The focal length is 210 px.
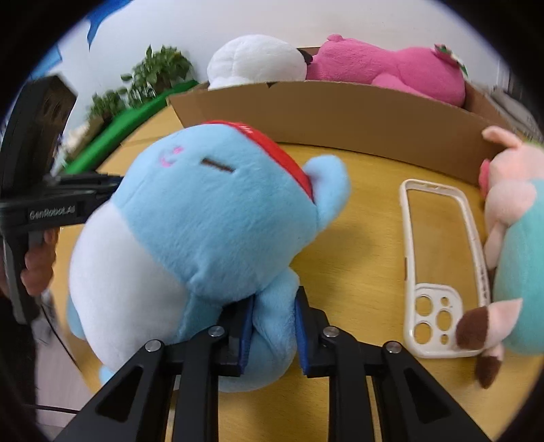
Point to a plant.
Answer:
(152, 71)

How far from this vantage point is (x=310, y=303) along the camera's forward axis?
13.0 cm

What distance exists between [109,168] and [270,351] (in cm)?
56.7

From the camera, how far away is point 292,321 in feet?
0.299

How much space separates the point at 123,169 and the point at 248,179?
1.413 ft

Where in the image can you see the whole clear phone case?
(442, 268)

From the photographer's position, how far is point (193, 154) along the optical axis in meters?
0.077

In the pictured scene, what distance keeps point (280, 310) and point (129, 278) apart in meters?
0.066

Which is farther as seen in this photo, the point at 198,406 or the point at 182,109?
the point at 182,109

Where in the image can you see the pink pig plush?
[509,238]

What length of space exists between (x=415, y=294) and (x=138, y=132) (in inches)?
29.14

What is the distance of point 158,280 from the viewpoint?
71mm

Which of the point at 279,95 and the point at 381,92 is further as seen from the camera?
the point at 279,95

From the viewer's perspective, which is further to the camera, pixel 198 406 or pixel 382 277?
pixel 382 277

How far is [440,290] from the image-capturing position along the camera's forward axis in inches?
4.26

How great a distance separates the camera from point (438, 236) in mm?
130

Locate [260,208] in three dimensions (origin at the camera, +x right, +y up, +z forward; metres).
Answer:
(-0.005, 0.010, 0.082)

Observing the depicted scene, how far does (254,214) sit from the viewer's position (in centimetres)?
8.1

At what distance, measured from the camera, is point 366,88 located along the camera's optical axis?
0.138 m

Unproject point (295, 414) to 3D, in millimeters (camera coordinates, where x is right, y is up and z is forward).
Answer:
(14, -108, 91)
